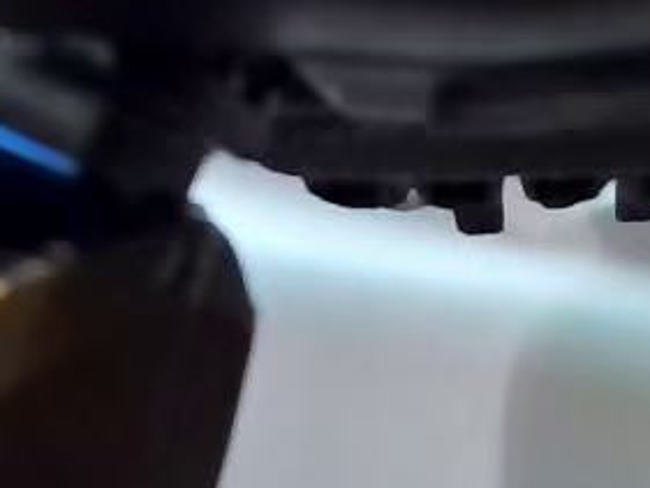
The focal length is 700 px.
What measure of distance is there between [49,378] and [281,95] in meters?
0.029

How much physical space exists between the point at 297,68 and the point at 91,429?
33 mm

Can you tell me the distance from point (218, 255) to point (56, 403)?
20mm

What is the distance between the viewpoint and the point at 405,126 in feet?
0.216

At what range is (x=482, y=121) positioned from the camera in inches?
2.52

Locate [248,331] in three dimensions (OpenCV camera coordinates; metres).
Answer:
(-0.008, 0.009, 0.074)

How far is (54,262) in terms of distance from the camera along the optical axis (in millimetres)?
54

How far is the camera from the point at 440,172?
0.075 meters

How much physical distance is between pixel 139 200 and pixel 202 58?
13mm

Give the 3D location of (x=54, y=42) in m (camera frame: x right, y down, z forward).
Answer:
(-0.020, -0.015, 0.059)

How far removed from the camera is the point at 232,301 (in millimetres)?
71

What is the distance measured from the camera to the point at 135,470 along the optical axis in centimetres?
6.3

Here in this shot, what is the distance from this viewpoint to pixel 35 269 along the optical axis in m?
0.053

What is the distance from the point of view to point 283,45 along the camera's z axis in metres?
0.056

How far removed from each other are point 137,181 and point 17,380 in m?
0.019

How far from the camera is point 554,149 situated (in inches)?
2.74

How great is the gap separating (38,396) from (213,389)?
18mm

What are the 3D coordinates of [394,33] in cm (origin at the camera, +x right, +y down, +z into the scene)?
(0.5, -1.5, 5.4)
